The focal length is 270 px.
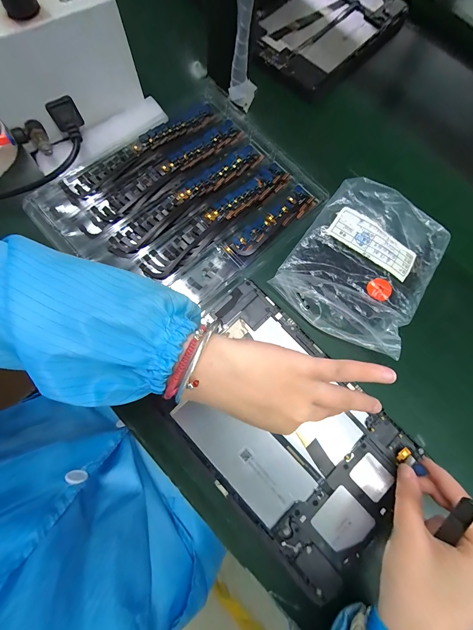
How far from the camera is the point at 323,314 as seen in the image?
0.959 feet

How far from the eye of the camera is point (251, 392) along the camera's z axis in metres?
0.176

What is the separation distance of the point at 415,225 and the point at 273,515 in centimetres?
31.6

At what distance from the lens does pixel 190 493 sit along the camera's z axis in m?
0.254

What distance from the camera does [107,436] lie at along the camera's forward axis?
12.34 inches

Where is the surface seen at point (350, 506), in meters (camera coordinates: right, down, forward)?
(0.098, 0.166, 0.235)

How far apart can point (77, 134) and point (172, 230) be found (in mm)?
154

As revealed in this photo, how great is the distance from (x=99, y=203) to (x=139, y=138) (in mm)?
92

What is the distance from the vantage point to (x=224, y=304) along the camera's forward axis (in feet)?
0.876

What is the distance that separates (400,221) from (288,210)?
12.0cm

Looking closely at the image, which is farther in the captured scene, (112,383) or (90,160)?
(90,160)

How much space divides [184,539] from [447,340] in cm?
38.6

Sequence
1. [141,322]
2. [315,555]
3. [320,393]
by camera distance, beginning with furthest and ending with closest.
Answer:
1. [315,555]
2. [320,393]
3. [141,322]

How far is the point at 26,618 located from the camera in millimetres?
161

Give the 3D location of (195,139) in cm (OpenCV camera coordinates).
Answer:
(-4.8, -20.8, 32.1)

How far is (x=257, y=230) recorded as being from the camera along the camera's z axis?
0.312 m

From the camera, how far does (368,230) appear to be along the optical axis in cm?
29.0

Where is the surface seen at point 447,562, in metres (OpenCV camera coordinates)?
(0.140, 0.164, 0.180)

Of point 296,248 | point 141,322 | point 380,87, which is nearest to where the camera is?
point 141,322

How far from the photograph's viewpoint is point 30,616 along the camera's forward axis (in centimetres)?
16.3

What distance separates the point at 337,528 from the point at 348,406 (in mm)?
122

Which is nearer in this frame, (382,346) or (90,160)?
(382,346)

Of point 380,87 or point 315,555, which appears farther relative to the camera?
point 380,87
